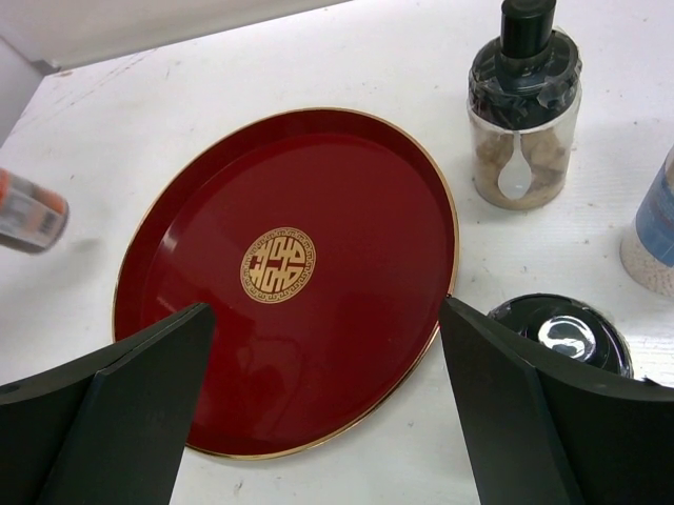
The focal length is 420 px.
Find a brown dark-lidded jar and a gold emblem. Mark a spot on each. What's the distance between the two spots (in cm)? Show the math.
Brown dark-lidded jar: at (520, 142), depth ≈ 24.3 cm
Gold emblem: at (277, 261), depth ≈ 35.1 cm
Difference in the image plane ≈ 17.5 cm
Depth difference = 35.1 - 24.3 = 10.8 cm
Total distance = √(difference in the image plane² + depth difference²) = √(17.5² + 10.8²) = 20.6 cm
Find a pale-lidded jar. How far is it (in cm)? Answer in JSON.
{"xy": [654, 226], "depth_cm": 21.2}
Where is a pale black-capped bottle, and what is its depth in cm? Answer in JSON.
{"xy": [523, 117], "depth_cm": 22.6}
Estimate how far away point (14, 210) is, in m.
0.334
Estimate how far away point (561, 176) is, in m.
0.284
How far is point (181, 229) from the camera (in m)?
0.407
